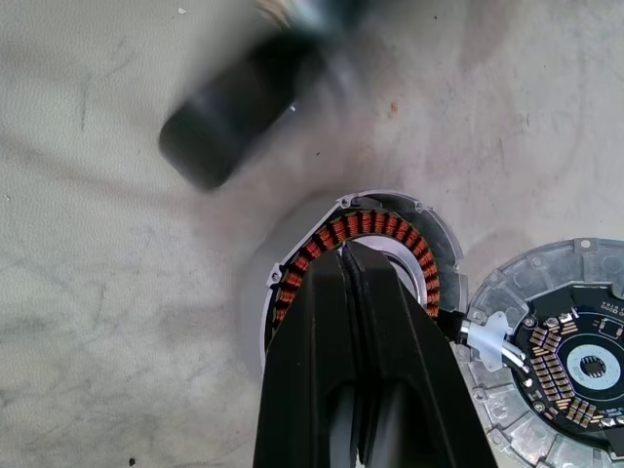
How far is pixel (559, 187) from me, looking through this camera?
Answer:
The range from the camera to pixel (559, 187) is 242 millimeters.
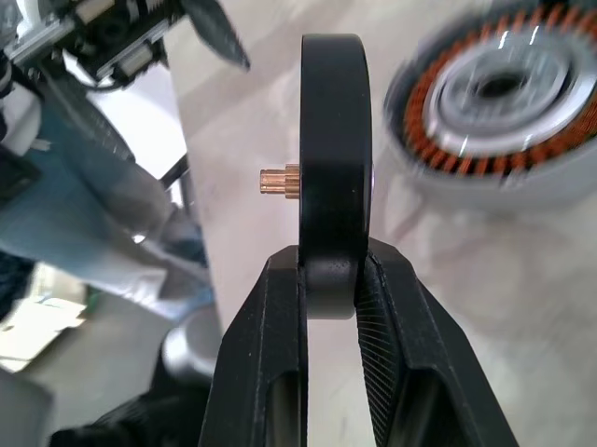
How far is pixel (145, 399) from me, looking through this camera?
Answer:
The range from the camera to pixel (145, 399) is 328 millimeters.
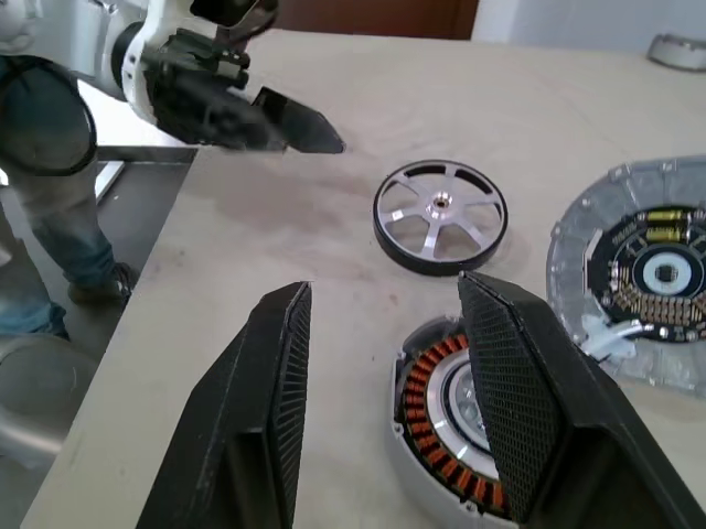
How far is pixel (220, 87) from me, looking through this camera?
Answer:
The range from the camera to pixel (220, 87) is 252 millimeters.
